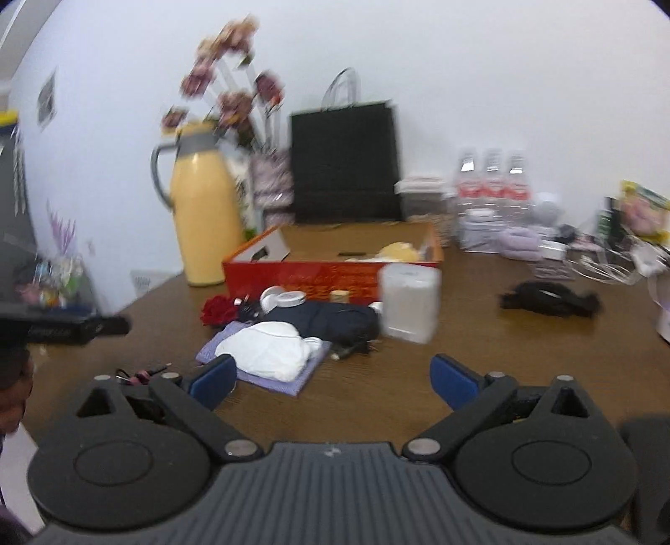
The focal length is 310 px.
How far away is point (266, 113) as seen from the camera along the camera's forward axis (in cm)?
63.2

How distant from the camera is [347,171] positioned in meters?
0.66

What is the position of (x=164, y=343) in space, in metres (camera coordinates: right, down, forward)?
(-0.242, 0.090, 0.389)

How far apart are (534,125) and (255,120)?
0.69m

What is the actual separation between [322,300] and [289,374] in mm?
167

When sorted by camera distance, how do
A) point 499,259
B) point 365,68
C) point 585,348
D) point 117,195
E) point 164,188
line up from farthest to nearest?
1. point 117,195
2. point 164,188
3. point 365,68
4. point 499,259
5. point 585,348

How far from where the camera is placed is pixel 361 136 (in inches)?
24.47

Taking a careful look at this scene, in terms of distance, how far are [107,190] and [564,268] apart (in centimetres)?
166.0

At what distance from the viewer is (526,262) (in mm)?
541

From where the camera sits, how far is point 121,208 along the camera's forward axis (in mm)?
1110

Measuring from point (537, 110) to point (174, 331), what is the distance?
34.25 inches

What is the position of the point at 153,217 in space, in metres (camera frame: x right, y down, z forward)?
(-0.713, -0.242, 1.058)

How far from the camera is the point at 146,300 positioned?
53.4 cm

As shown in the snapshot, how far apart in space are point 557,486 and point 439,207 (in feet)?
2.09

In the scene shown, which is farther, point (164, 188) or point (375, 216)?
point (164, 188)

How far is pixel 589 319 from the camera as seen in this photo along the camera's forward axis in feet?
1.10

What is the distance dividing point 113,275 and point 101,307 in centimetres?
36.4

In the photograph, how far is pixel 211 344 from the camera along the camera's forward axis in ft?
1.17

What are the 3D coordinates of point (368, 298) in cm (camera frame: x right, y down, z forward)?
(4.6, 2.6, 43.3)

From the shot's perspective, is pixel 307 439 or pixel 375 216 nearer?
pixel 307 439

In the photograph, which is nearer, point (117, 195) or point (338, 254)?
point (338, 254)

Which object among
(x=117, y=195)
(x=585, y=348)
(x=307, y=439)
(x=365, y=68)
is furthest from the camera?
(x=117, y=195)

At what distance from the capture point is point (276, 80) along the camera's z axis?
0.56 meters
